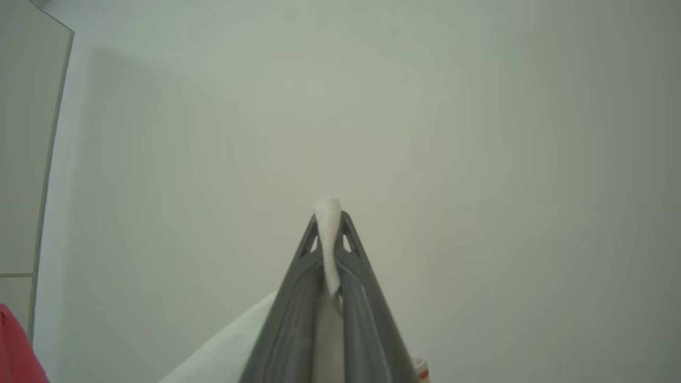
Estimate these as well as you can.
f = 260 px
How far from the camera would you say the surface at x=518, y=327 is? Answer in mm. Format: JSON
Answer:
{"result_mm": 408}
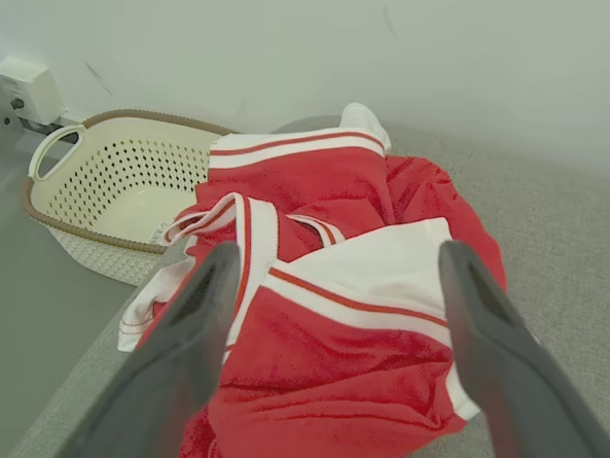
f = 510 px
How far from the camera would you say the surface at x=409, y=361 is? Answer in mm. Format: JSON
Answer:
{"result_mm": 231}
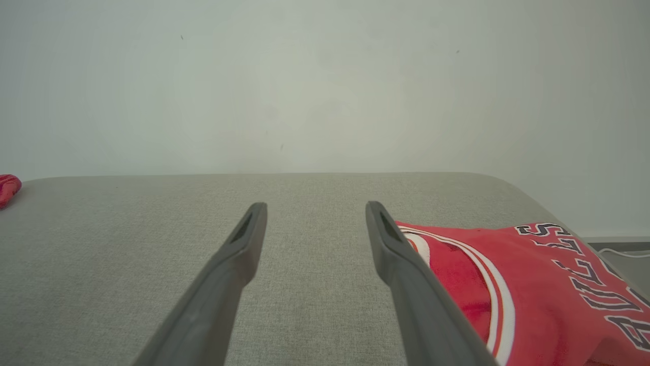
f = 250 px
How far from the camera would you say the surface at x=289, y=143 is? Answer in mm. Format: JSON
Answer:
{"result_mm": 575}
